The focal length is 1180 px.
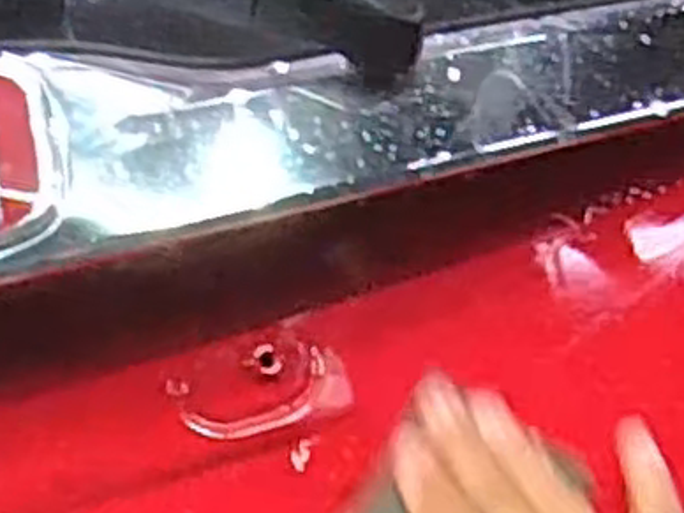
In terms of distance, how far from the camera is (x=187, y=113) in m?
0.437

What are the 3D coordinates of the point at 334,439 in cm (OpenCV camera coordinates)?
(-0.3, 6.9, 45.5)

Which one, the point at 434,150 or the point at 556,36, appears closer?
the point at 434,150

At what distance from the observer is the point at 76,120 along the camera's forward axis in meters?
0.423

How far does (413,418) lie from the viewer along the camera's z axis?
45.5 centimetres

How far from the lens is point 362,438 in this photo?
45.6cm

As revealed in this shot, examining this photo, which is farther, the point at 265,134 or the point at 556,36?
the point at 556,36

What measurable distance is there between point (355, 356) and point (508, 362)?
6.1cm

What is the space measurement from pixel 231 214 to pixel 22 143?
0.255ft

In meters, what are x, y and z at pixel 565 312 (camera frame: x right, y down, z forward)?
(0.091, 0.023, 0.484)

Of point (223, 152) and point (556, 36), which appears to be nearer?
point (223, 152)

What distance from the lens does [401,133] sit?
1.480 ft

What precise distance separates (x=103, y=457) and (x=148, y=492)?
21mm

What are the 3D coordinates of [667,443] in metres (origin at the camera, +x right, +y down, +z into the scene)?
(0.126, 0.072, 0.463)

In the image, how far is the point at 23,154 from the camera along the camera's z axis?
41.3cm

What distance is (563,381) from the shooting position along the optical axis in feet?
1.552

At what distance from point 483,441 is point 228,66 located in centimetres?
17.5

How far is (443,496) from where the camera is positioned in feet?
1.392

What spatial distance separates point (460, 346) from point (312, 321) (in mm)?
60

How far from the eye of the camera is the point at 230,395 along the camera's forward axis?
0.455m

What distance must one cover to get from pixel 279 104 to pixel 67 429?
143 mm
